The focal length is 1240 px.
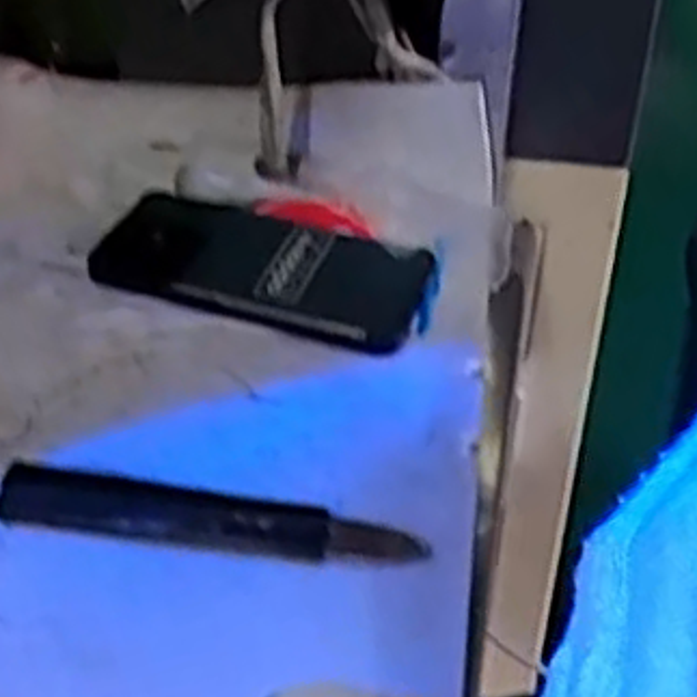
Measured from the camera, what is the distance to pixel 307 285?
61.4 centimetres

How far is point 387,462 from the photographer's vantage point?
0.529 m

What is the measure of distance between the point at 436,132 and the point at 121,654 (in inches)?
12.59

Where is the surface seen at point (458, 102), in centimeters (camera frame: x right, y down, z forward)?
(5.7, -12.7, 63.9)

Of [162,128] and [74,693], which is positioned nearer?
[74,693]

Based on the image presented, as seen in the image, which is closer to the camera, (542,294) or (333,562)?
(333,562)

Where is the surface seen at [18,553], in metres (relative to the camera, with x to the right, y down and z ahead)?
(-0.129, 0.080, 0.482)

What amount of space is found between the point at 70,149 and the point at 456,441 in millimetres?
284

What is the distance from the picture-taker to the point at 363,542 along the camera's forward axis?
490mm

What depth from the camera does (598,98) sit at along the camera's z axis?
89.7 cm

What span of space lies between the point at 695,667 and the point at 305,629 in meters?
0.269

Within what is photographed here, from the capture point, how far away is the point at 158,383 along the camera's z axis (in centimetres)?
57.4

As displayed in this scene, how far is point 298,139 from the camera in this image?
0.686m

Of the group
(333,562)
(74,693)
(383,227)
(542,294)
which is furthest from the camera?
(542,294)

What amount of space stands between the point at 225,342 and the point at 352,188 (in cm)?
11.6

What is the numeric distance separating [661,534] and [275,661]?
0.254m

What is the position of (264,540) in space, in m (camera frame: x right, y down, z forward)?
(-0.033, 0.074, 0.484)

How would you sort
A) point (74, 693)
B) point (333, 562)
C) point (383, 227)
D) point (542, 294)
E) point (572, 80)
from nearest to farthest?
point (74, 693) < point (333, 562) < point (383, 227) < point (542, 294) < point (572, 80)

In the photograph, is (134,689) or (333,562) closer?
(134,689)

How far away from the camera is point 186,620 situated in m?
0.461

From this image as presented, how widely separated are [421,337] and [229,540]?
0.170 m

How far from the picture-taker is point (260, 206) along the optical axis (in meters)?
0.668

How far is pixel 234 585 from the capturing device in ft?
1.556
